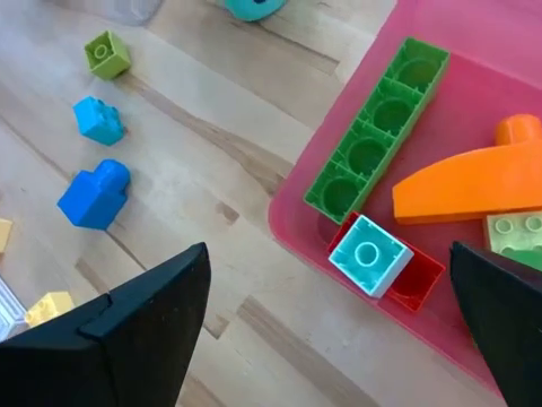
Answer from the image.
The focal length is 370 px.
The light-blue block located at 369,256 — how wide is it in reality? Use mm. 35 millimetres.
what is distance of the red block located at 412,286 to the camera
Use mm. 221 millimetres.
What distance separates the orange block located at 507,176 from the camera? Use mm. 209 millimetres.
